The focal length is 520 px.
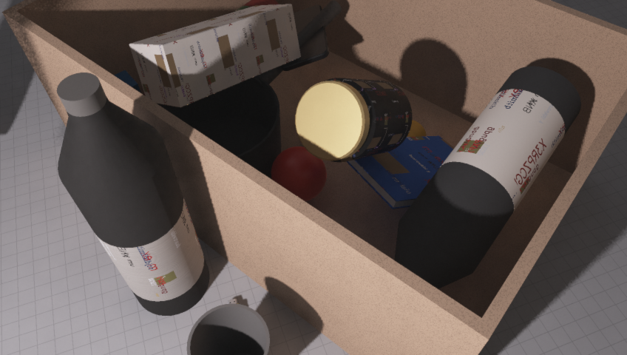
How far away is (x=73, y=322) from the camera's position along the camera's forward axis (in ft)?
1.948

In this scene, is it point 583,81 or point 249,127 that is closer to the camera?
point 583,81

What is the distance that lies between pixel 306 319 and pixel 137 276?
19.0 centimetres

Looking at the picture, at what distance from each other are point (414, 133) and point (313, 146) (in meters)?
0.237

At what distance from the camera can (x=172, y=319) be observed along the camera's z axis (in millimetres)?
595

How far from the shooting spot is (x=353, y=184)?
0.707 m

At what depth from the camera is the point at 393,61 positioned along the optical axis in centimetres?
79.7

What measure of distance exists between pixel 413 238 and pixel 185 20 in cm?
51.4

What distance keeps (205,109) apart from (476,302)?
451mm

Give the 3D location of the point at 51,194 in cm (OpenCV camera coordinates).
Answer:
(-35.3, 2.3, 70.2)

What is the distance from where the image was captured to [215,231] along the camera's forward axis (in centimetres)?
59.8

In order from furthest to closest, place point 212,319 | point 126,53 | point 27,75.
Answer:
1. point 27,75
2. point 126,53
3. point 212,319

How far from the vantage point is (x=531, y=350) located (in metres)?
0.571

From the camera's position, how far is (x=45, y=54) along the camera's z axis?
0.582 m

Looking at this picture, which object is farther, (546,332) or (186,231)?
(546,332)

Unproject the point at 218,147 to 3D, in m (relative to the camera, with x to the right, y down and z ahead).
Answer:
(-0.084, -0.026, 0.461)

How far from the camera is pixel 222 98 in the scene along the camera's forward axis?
0.752 m
